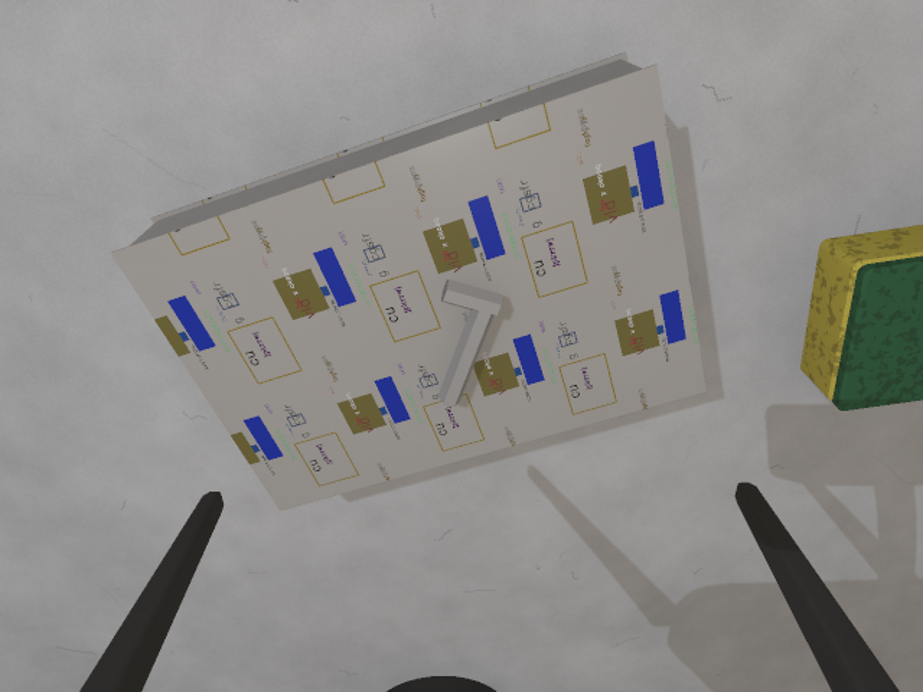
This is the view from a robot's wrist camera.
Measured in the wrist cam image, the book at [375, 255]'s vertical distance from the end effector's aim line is 0.016 meters up.
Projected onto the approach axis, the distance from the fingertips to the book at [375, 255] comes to 0.095 meters.
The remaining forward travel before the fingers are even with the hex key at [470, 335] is 0.089 meters.
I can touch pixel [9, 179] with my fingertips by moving 0.165 meters left, 0.034 meters up and 0.123 meters forward.
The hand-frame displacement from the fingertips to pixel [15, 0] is 0.144 meters left, 0.090 meters up and 0.124 meters forward.
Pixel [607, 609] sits 0.268 meters from the gripper's fingertips.
